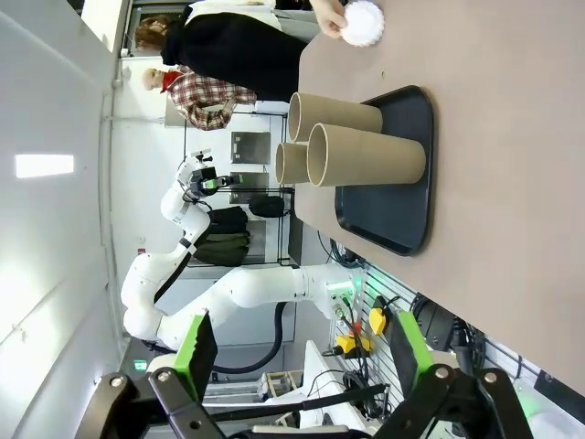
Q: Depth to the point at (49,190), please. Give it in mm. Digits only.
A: 2390
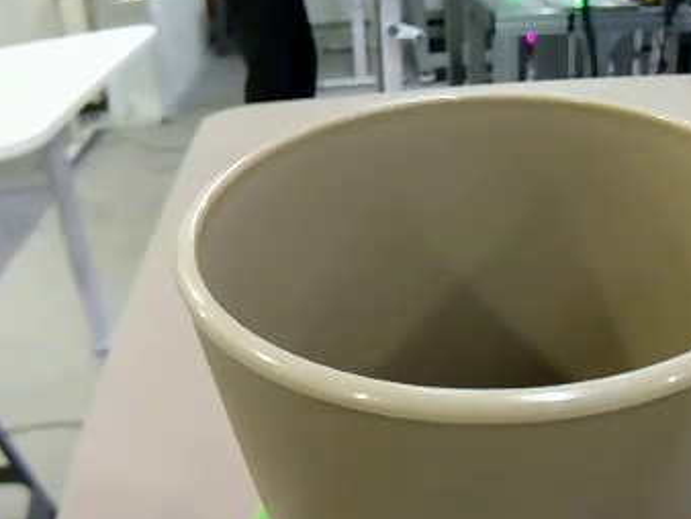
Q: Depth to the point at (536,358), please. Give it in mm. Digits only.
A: 139
